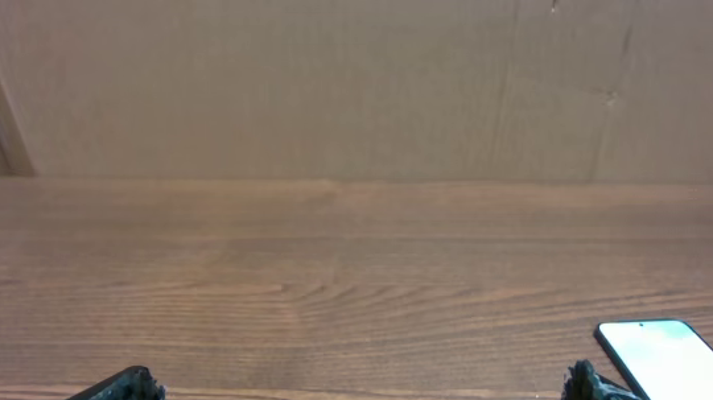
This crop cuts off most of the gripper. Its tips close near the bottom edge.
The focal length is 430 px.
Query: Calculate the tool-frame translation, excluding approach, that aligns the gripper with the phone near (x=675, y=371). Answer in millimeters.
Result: 221 mm to the right, then 147 mm down
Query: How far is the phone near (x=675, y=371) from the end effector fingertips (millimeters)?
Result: 310 mm
